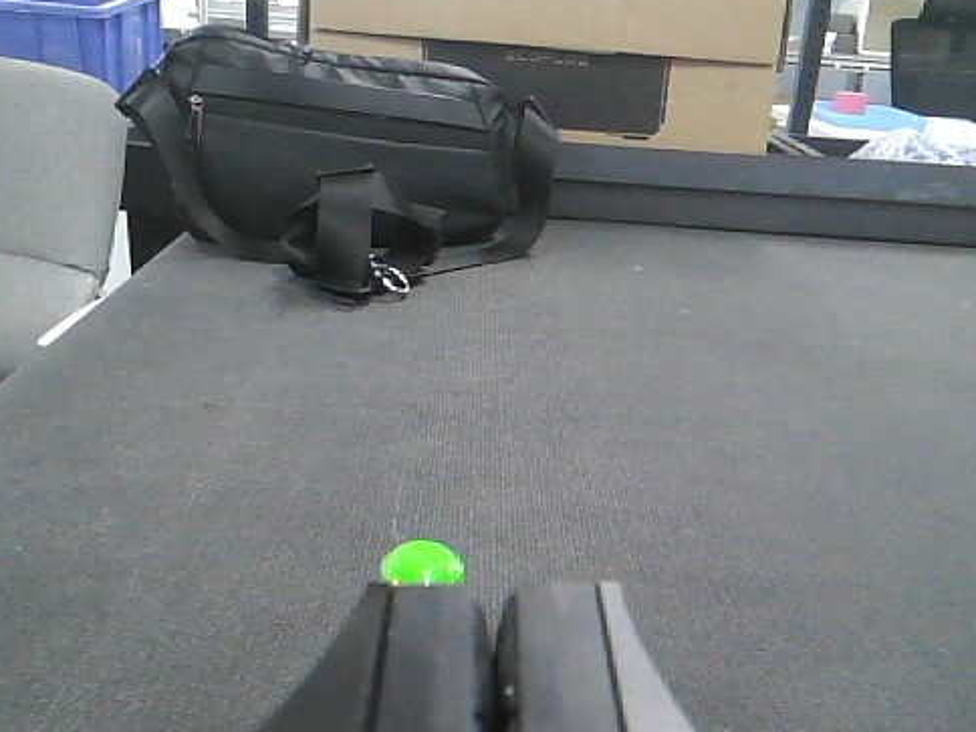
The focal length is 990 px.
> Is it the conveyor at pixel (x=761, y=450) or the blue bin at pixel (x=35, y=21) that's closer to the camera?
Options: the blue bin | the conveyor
the conveyor
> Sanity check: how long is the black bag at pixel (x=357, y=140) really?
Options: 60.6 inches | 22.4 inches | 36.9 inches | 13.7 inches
13.7 inches
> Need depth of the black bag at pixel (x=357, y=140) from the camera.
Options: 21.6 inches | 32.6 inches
32.6 inches
